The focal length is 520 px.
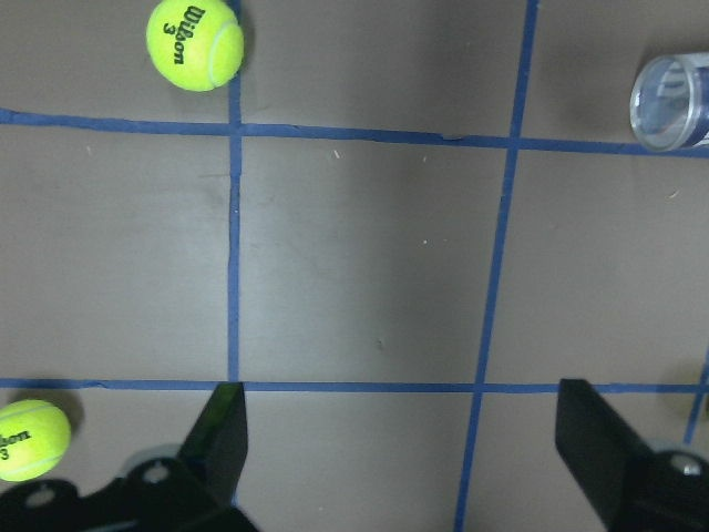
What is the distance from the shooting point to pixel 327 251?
464 millimetres

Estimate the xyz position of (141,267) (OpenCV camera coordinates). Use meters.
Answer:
(-0.194, 0.003, 0.453)

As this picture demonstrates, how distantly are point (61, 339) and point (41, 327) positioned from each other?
2.0cm

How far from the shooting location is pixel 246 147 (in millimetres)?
434

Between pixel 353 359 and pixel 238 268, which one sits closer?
pixel 238 268

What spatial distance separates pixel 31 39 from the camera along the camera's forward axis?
1.304 feet

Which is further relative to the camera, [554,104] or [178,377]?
[178,377]

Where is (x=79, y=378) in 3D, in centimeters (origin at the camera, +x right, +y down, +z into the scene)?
(-26.1, 10.5, 47.5)

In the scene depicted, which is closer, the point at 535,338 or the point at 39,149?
the point at 39,149

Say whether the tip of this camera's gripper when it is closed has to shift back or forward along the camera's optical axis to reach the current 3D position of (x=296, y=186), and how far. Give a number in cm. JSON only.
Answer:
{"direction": "forward", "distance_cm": 28.7}

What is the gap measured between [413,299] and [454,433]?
0.502 feet

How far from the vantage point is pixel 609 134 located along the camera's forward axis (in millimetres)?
459

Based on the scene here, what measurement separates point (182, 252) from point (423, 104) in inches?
9.58

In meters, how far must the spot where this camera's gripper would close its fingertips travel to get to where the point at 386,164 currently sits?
0.314

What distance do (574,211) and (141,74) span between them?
1.275 feet

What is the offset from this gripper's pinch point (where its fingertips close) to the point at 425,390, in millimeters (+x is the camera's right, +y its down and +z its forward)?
(50, 86, 352)

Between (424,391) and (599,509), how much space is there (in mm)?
400

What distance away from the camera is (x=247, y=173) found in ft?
1.441

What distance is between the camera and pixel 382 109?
1.427 feet

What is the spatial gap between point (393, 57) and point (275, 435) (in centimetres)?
36.5

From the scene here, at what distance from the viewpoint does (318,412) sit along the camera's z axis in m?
0.507

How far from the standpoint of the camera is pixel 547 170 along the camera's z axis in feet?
1.516

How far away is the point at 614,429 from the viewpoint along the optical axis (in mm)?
114

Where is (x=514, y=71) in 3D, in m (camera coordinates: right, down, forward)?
(0.127, -0.162, 0.437)

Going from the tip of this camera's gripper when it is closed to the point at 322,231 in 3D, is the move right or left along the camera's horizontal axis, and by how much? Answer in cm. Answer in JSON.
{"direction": "left", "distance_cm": 4.7}
